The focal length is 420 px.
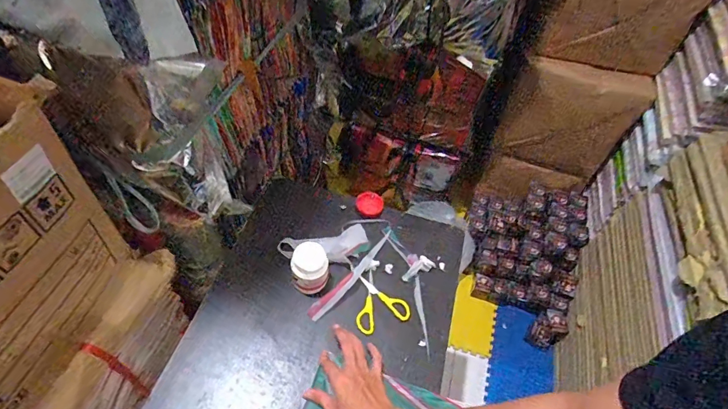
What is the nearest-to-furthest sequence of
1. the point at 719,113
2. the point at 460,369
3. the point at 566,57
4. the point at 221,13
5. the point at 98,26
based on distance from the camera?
the point at 98,26, the point at 221,13, the point at 719,113, the point at 566,57, the point at 460,369

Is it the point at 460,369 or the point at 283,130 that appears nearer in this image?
the point at 283,130

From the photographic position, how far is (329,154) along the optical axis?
151.9 cm

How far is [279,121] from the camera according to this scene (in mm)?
1015

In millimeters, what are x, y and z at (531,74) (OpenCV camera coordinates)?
(499, -388, 1233)

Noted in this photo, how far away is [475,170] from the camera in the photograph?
5.026 ft

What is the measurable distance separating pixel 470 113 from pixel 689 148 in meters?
0.565

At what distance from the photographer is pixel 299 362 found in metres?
0.631

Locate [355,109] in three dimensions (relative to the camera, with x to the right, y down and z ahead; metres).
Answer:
(-0.027, -0.313, 1.364)

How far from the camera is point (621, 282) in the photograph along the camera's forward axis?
1.210 metres

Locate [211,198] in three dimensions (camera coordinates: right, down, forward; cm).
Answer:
(-28.9, -1.2, 79.5)

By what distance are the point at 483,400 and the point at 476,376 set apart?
77 mm

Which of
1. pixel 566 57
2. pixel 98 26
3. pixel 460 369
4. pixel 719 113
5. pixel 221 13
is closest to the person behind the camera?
pixel 98 26

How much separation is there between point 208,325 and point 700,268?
924 mm

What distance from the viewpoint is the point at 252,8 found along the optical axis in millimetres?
764

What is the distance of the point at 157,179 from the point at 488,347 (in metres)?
1.152

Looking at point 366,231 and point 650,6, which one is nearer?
point 366,231

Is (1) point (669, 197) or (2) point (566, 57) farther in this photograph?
(2) point (566, 57)

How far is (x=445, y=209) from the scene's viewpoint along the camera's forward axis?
1549 millimetres

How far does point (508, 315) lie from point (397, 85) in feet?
2.837

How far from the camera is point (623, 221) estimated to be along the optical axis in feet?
3.959

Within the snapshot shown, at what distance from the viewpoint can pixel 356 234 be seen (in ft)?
2.411

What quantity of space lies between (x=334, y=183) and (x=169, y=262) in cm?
83.9
